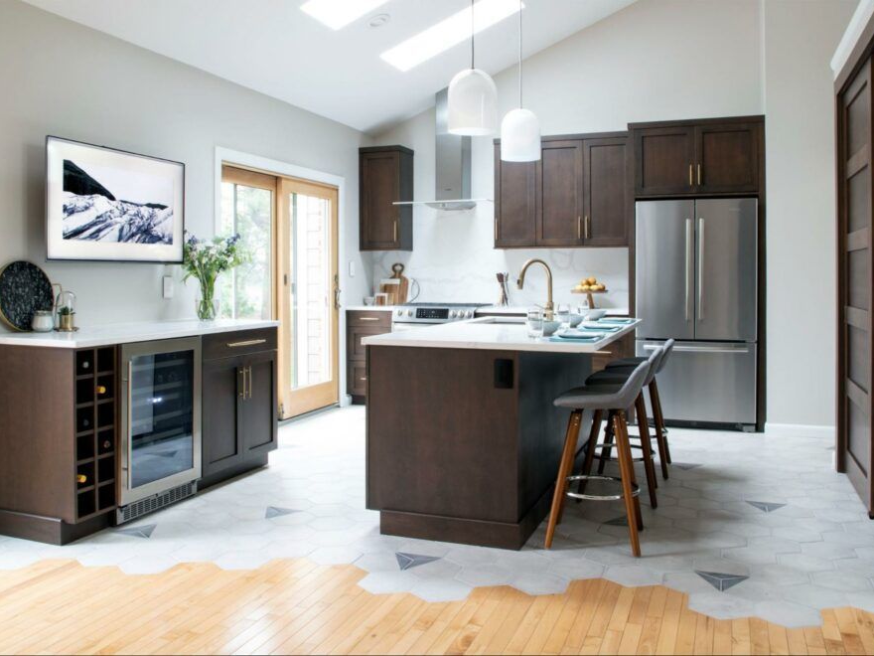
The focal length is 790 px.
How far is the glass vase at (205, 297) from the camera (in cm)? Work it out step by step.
Edge pixels: (208, 275), (206, 320)
True span ≈ 27.2 cm
Span in pixels = sqrt((208 - 206)^2 + (320 - 275)^2) = 45 px
Depth = focal length * true span / span in pixels = 790 * 27.2 / 45 = 477.5 cm
